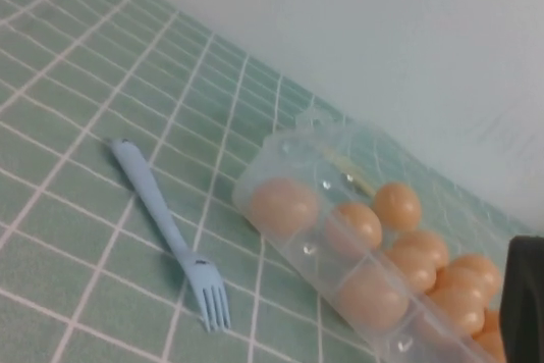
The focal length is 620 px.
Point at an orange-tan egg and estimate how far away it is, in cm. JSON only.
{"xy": [413, 263], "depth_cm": 45.1}
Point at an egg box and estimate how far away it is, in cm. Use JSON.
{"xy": [275, 187], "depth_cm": 41.9}
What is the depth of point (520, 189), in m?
0.867
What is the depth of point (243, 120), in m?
0.582
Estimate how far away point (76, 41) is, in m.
0.515
